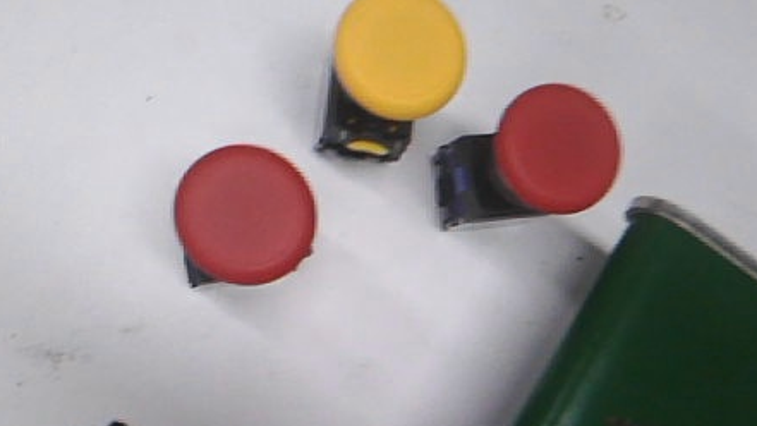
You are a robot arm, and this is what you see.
In this photo, the way the red button at column 246, row 208 must go, left or right, to reach the yellow button at column 397, row 36 is right.
Sliding the yellow button at column 397, row 36 over to the red button at column 246, row 208 would move it in the image in this vertical direction: down.
